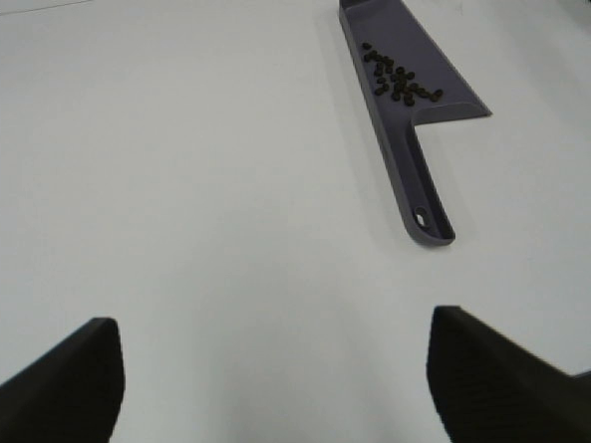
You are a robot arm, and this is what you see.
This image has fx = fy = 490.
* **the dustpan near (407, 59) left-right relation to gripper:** right
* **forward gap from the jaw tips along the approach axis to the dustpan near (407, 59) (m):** 0.413
